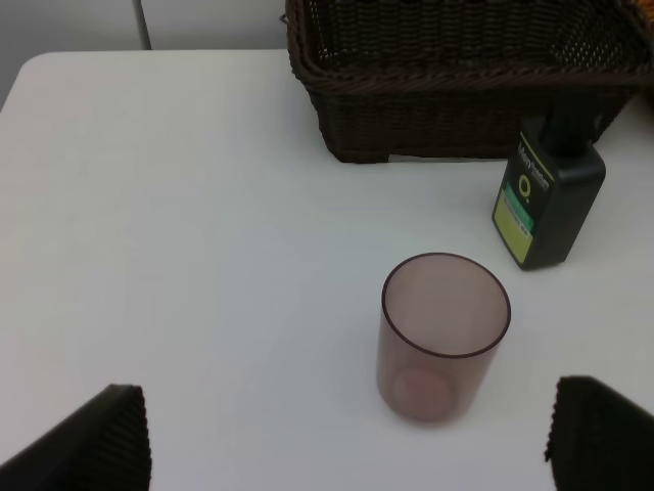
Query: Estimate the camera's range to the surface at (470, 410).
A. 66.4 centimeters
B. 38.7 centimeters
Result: B.
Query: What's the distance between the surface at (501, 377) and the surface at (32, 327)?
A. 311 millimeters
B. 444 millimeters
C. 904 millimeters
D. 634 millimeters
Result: A.
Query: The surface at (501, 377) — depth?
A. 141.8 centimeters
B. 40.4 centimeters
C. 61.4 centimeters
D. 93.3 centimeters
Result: B.
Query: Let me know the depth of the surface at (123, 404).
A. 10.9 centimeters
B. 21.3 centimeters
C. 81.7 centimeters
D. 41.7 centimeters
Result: A.
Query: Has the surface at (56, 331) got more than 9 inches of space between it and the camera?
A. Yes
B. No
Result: A.
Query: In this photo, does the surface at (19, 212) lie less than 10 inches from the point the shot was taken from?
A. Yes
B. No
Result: B.
